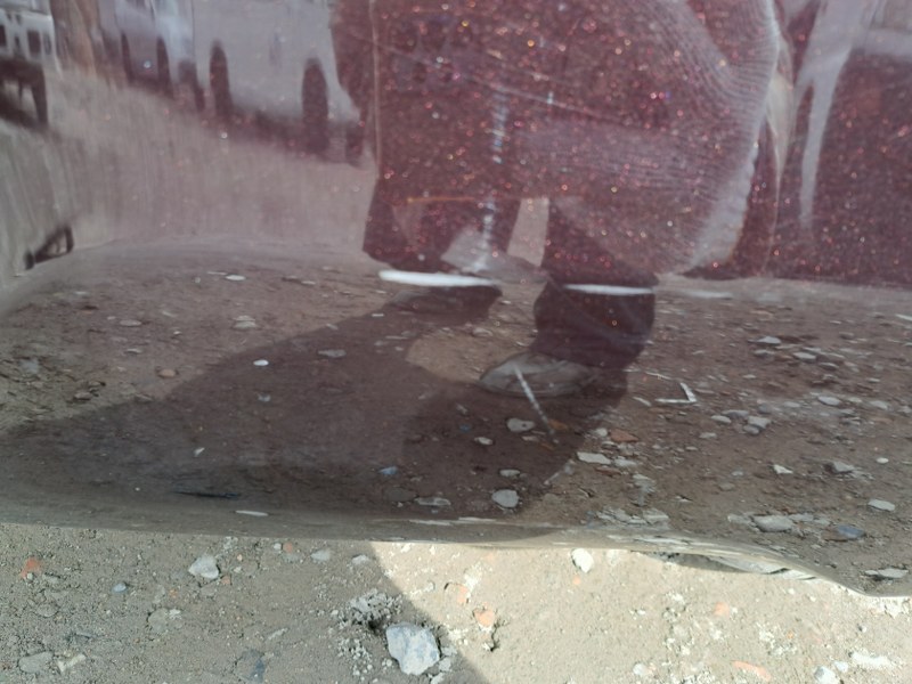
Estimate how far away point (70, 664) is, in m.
0.633
